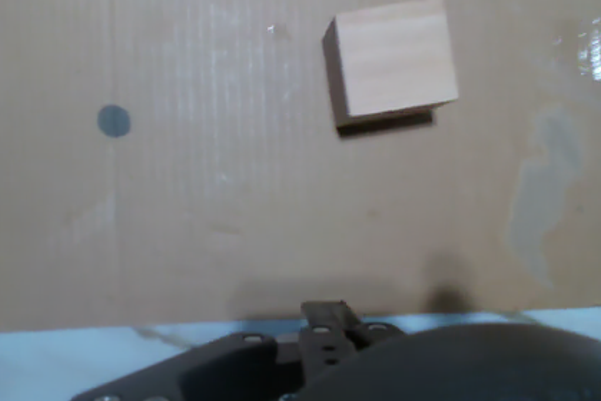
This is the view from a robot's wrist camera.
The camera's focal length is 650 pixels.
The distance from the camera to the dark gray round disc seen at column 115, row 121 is 42.6 cm.
